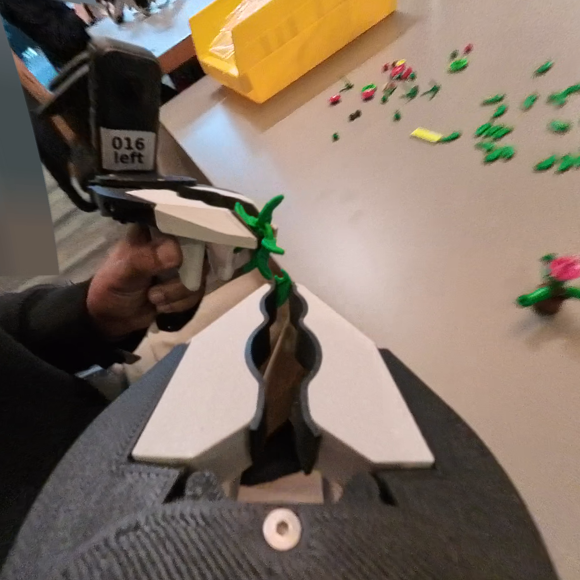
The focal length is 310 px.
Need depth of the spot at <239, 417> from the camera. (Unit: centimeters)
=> 7.0 cm.
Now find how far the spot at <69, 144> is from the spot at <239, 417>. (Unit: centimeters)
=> My estimate is 125.8 cm.
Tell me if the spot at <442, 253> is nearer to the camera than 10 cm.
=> No
